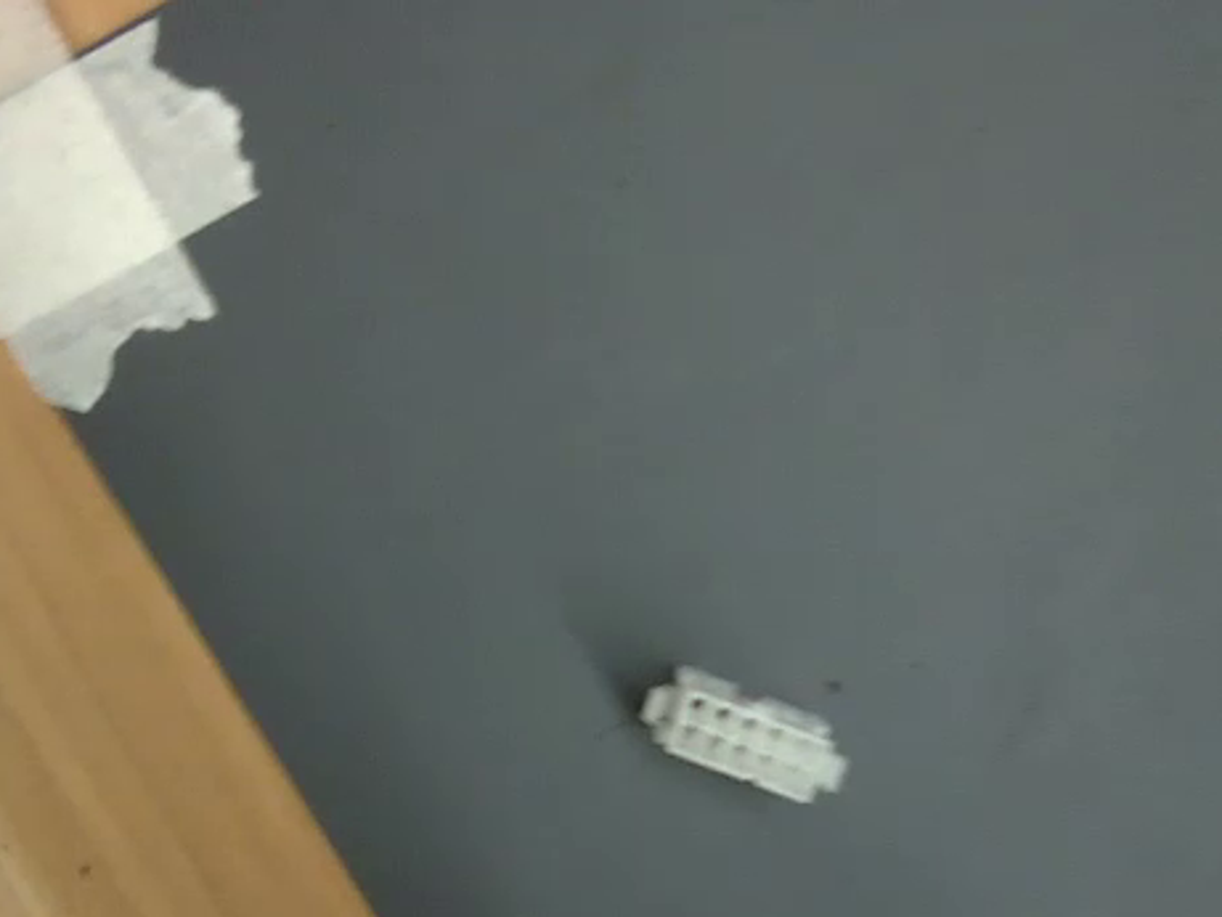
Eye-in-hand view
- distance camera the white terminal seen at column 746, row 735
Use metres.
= 0.240
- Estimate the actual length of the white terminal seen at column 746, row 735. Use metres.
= 0.033
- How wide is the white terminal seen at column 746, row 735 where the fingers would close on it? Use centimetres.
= 1.3
